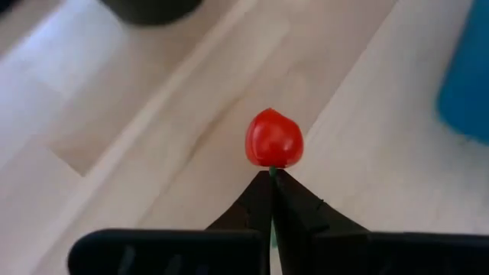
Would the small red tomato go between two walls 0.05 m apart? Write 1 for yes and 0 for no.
1
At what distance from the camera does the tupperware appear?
0.141 m
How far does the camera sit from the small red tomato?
0.098 m
